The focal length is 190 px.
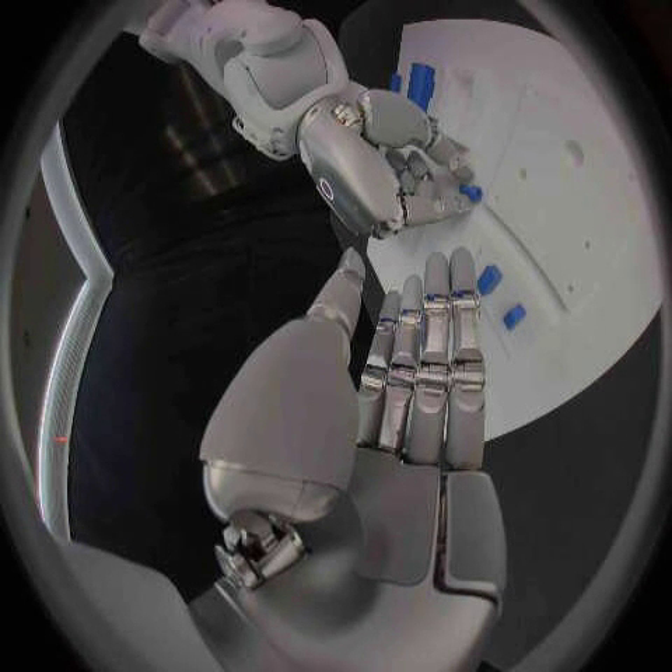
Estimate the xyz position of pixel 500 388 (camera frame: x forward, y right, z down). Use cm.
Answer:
(14.6, 16.3, 4.0)

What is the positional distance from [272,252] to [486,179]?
970 millimetres

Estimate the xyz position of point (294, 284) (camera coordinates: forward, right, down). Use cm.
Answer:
(81.5, -19.2, -18.9)

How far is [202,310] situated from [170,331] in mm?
199

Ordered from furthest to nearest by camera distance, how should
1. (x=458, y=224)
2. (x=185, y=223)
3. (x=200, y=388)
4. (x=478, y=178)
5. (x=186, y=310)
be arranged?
(x=185, y=223) > (x=186, y=310) > (x=200, y=388) > (x=458, y=224) > (x=478, y=178)

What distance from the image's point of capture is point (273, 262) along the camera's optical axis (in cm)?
89.1

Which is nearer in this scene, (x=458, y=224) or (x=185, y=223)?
(x=458, y=224)

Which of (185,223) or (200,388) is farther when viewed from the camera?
(185,223)

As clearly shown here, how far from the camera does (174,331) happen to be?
2.356 ft

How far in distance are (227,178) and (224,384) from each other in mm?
1014

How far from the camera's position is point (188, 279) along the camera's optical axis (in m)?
0.884

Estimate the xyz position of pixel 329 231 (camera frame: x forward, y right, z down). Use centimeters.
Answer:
(98.5, -4.6, -47.2)

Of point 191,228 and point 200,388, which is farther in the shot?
point 191,228

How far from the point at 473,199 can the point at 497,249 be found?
0.146 ft

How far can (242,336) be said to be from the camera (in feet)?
2.293

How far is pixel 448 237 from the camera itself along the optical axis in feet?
0.605

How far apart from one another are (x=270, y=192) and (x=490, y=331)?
1.298m

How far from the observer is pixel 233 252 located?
0.954 meters

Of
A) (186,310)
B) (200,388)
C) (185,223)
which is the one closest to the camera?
(200,388)

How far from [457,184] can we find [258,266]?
920 mm

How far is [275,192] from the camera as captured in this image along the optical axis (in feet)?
3.421

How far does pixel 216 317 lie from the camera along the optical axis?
29.45 inches

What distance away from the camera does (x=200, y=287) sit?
0.844 metres
